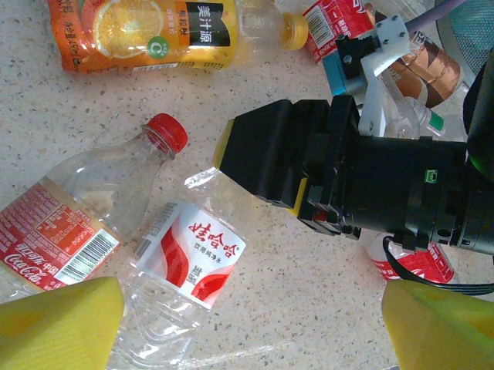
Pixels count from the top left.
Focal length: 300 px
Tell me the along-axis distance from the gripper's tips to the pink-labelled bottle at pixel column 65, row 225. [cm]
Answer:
6.2 cm
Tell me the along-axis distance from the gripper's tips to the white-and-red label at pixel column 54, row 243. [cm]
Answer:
5.5 cm
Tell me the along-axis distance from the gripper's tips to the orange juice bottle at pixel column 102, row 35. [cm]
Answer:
14.0 cm
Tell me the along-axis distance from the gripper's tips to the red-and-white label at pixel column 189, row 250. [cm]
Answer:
7.7 cm
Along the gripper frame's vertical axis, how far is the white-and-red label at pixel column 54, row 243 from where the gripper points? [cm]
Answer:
2.5 cm down
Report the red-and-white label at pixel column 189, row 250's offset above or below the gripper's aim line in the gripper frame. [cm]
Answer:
4.7 cm down
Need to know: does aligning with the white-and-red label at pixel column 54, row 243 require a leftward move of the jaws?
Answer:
yep
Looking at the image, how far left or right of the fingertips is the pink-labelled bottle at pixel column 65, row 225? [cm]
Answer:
9.9 cm to the left
